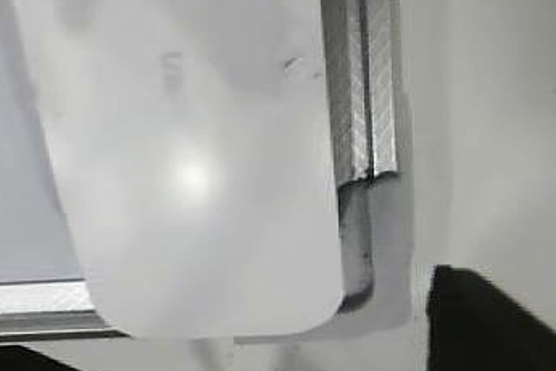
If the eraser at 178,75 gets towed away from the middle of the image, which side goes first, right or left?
Left.

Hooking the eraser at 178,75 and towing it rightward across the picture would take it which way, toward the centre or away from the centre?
Toward the centre.

